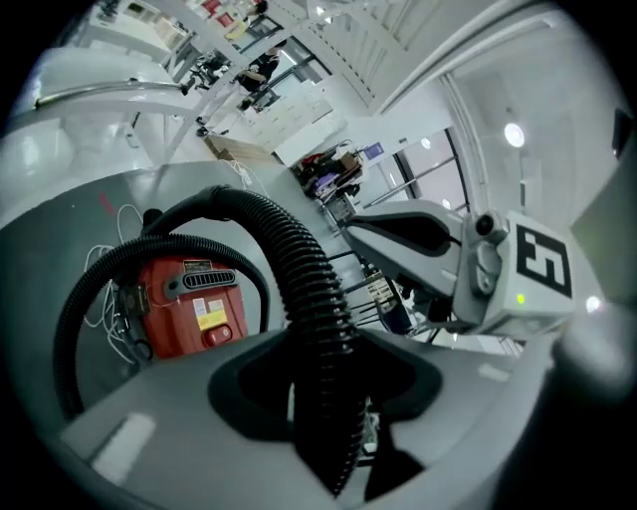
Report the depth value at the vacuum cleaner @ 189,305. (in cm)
The vacuum cleaner @ 189,305 sits about 20.6 cm away.
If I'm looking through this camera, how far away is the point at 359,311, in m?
Around 2.504 m.
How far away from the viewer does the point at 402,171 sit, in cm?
Looks like 371.0 cm.
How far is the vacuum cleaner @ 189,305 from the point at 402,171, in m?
4.992 m
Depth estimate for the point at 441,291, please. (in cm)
Approximately 9.4 cm.
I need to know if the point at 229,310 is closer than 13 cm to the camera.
No.
